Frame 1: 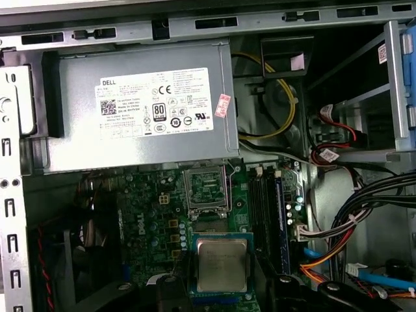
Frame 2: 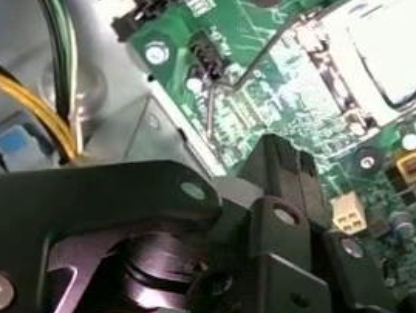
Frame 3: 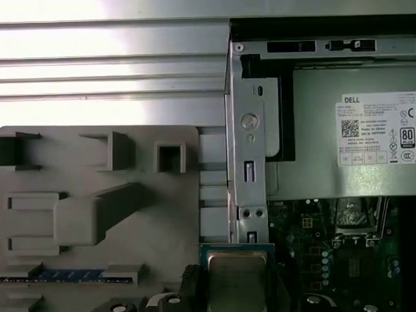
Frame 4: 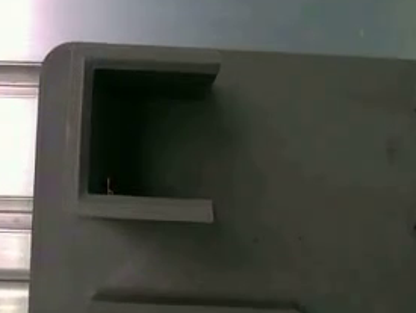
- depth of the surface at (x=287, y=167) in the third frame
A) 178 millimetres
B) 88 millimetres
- A)
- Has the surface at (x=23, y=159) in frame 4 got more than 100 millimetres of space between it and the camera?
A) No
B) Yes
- B)
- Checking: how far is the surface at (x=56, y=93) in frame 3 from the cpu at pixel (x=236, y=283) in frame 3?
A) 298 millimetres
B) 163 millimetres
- A)
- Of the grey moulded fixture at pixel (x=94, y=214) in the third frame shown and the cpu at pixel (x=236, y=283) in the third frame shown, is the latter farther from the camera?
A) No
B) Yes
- A)
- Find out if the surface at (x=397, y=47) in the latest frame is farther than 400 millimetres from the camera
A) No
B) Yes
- A)
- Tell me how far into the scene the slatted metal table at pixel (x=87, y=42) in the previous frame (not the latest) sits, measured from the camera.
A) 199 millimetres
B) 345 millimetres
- B)
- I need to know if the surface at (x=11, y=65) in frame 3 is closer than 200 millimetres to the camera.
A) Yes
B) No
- B)
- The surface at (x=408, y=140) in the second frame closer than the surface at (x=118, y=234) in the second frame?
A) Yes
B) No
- B)
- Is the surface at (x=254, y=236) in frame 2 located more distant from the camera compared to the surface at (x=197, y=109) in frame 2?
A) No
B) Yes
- A)
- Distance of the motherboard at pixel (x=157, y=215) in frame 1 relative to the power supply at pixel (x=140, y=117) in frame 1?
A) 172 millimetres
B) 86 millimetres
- A)
